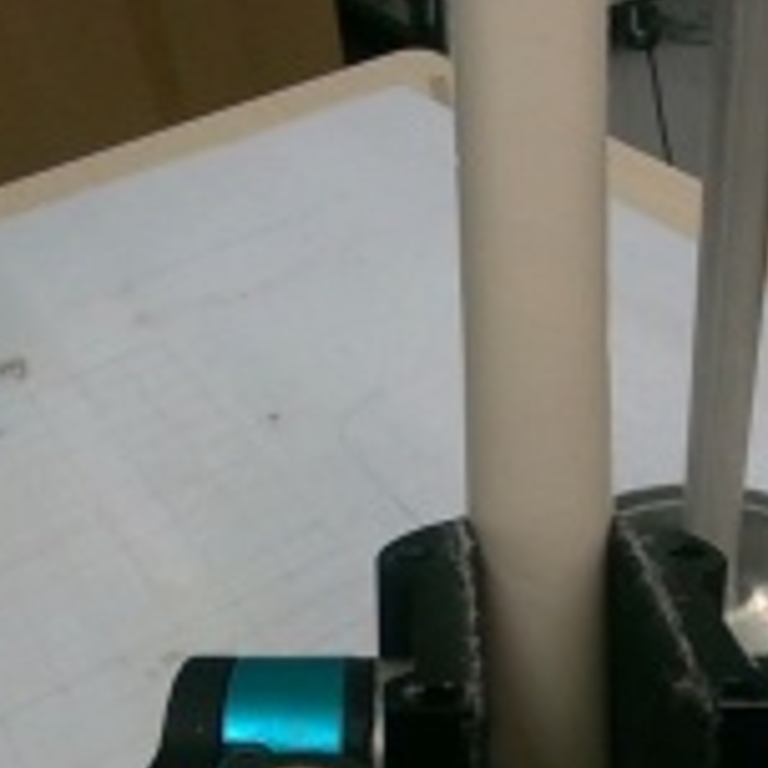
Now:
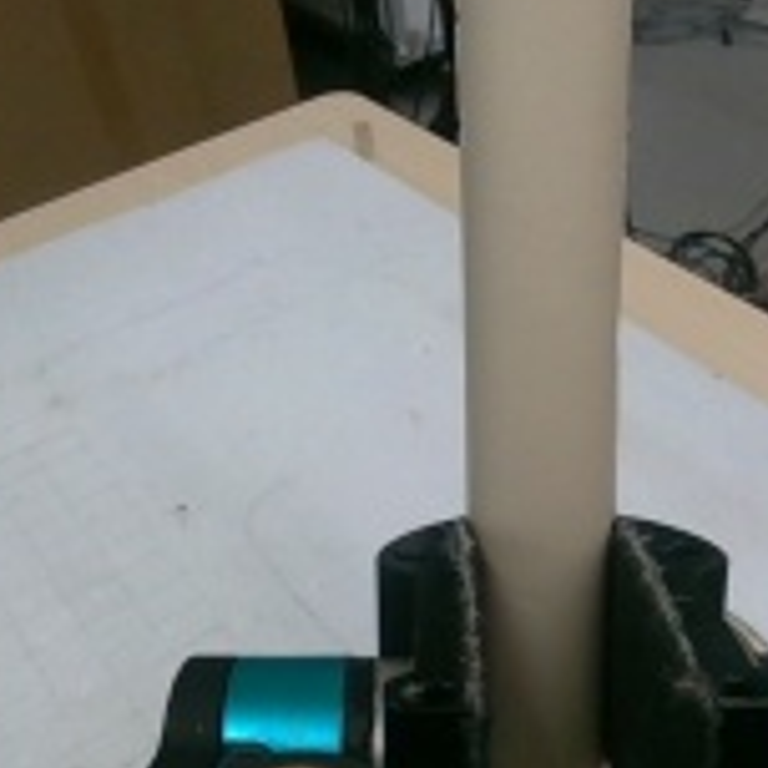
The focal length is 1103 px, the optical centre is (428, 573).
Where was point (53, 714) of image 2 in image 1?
[151, 601]
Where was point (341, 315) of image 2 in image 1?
[427, 246]
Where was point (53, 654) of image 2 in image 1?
[148, 546]
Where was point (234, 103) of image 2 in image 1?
[284, 88]
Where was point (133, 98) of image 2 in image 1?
[185, 79]
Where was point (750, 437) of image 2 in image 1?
out of view
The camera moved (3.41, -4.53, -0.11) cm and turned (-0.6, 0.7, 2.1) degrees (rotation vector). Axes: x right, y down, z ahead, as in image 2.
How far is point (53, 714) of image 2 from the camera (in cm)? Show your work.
In image 1: (151, 601)
Lens distortion: small
Without the rotation = (151, 601) rotated by (0.6, -0.7, -2.1) degrees = (138, 600)
Shift in y = 600 - 714 = -114 px
Pixels from centre = 600 - 573 = 27 px
Depth = (focal length · move down - pixels from centre · move ahead) / shift = (1103 · (-4.53) - 27 · (-0.11)) / (-114) = (-4996.59 - (-2.97)) / (-114) = -4993.62 / (-114) = 43.8 cm
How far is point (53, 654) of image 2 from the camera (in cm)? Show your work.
In image 1: (148, 546)
Lens distortion: small
Without the rotation = (148, 546) rotated by (0.6, -0.7, -2.1) degrees = (133, 545)
Shift in y = 545 - 654 = -109 px
Pixels from centre = 545 - 573 = -28 px
Depth = (focal length · move down - pixels from centre · move ahead) / shift = (1103 · (-4.53) - (-28) · (-0.11)) / (-109) = (-4996.59 - 3.08) / (-109) = -4999.67 / (-109) = 45.9 cm
